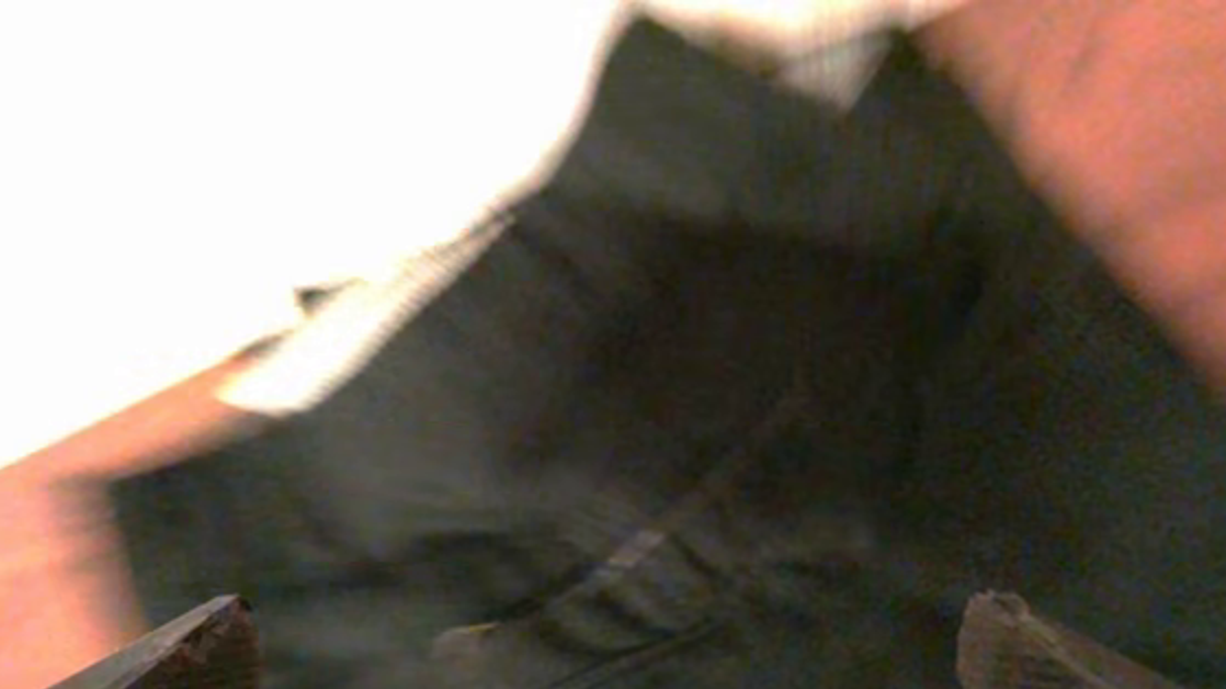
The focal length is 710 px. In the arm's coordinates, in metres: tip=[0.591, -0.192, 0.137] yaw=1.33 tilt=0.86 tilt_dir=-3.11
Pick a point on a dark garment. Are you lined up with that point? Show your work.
Dark garment: pixel (788, 402)
Going straight down, the gripper lands at: (741, 673)
Gap right in the image ≈ 0.022 m
Gap up in the image ≈ 0.087 m
Image right, in the arm's axes = (cos(yaw), sin(yaw)) = (cos(1.33), sin(1.33)) = (0.238, 0.971)
Image up, in the arm's axes = (-sin(yaw), cos(yaw)) = (-0.971, 0.238)
Move = gap right · image right + gap up · image up = 0.022 · (0.238, 0.971) + 0.087 · (-0.971, 0.238) = (-0.079, 0.042) m
Target = tip + move = (0.591, -0.192) + (-0.079, 0.042) = (0.512, -0.150) m
Length of the move = √((-0.079)² + 0.042²) = 0.089 m
Lined up (within 0.02 m)? 0.089 ≥ 0.02, so no
